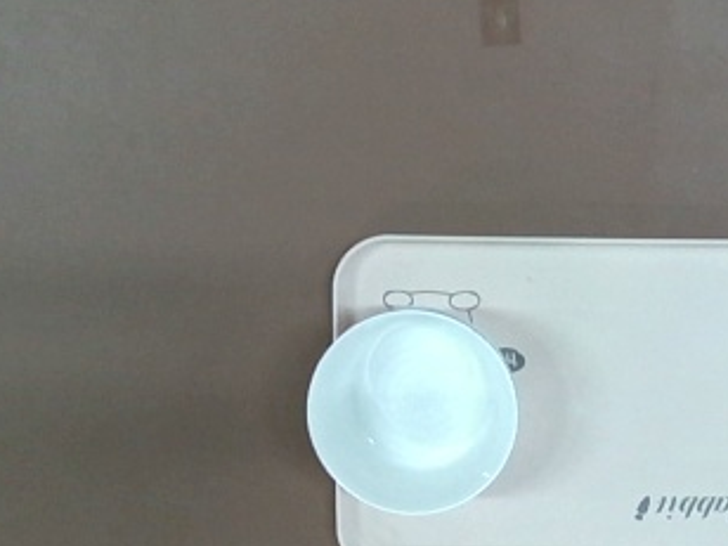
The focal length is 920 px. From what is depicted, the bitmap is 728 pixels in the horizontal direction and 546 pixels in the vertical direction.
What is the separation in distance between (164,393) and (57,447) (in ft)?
0.259

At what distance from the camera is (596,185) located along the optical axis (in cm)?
54.3

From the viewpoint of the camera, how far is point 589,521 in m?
0.570

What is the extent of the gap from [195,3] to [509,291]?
0.840ft

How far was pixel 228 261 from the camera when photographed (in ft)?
1.917

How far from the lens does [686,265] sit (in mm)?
539

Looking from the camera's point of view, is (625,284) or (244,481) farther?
(244,481)

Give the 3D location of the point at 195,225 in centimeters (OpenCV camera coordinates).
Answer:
(-10.1, -2.9, 58.4)

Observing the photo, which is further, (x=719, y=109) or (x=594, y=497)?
(x=594, y=497)

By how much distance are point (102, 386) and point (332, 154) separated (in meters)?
0.207

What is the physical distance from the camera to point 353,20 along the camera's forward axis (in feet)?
1.812

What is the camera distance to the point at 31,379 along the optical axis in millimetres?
614

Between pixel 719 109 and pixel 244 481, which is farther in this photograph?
pixel 244 481

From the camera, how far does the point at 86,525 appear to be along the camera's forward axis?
2.041ft

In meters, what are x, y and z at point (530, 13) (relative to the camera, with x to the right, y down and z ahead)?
(0.099, -0.155, 0.535)

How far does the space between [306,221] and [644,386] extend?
0.233 meters

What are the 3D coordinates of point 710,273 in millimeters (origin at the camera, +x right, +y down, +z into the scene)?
(212, 0, 537)

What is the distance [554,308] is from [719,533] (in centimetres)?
18.1

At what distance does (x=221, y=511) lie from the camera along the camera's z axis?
1.992ft

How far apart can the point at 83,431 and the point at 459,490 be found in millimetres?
246

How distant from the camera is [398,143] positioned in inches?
21.97
